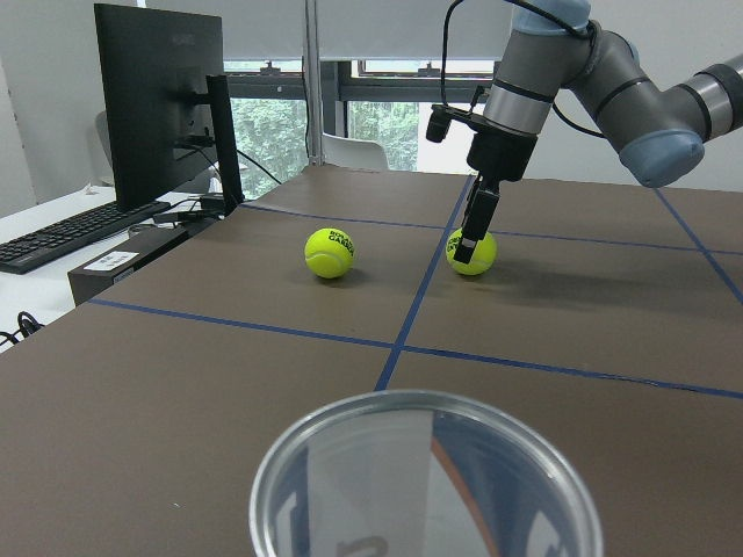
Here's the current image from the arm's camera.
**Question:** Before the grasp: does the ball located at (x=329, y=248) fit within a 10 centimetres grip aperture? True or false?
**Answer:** true

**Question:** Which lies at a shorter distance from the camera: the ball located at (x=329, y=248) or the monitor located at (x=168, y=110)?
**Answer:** The ball sits closer.

